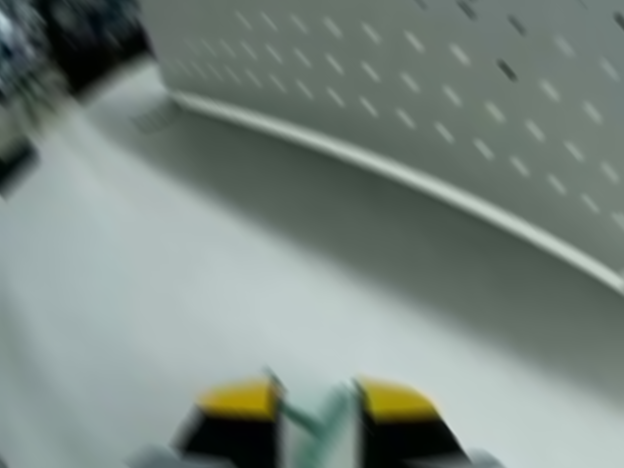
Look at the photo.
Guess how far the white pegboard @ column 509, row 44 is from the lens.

Approx. 110 mm

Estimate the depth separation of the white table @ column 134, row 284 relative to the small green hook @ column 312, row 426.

Approx. 55 mm

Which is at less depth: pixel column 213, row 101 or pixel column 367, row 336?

Pixel column 367, row 336

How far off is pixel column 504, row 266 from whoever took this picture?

Approx. 171 mm

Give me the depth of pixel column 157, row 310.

Approx. 171 mm

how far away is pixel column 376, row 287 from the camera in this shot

Approx. 172 mm

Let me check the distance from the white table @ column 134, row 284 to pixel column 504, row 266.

Approx. 237 mm

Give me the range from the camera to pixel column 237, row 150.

Approx. 256 mm

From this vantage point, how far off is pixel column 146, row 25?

Approx. 256 mm

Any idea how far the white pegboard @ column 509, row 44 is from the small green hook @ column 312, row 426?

Approx. 205 mm

